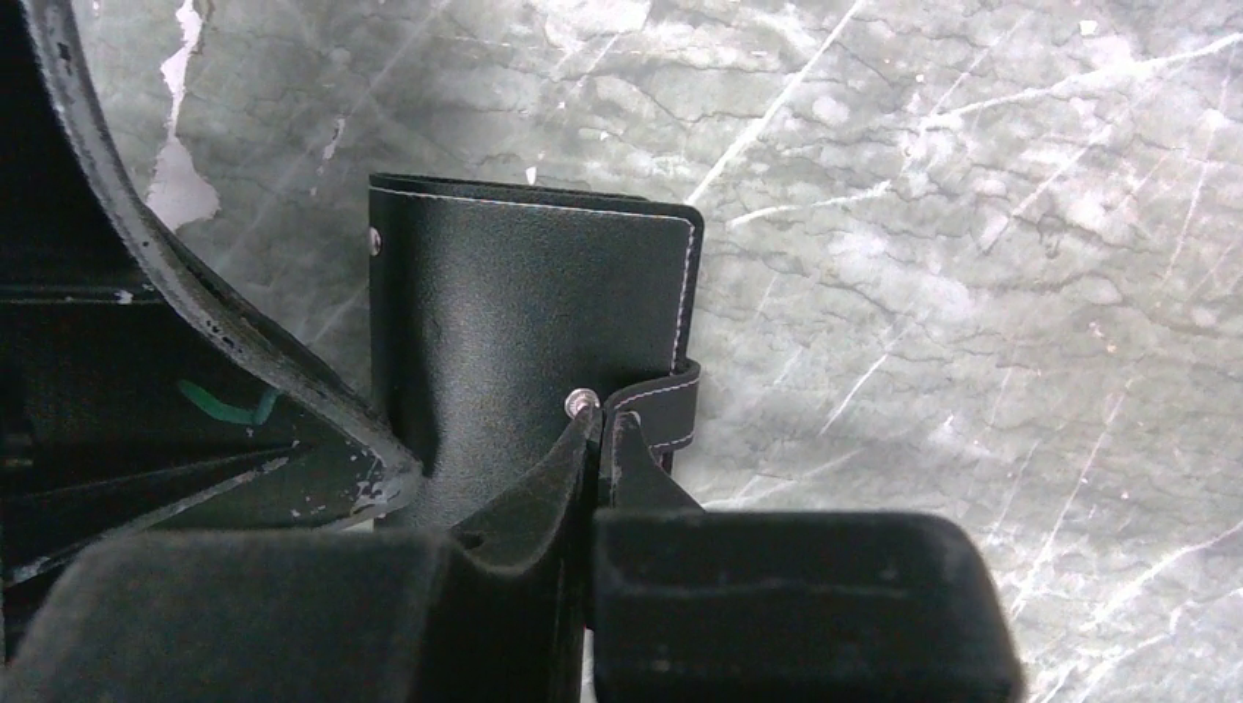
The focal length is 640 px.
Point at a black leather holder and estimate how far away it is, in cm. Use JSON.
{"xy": [532, 279], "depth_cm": 15.3}
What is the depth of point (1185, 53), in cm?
17.5
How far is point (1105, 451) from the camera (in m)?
0.21
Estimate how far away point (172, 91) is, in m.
0.15
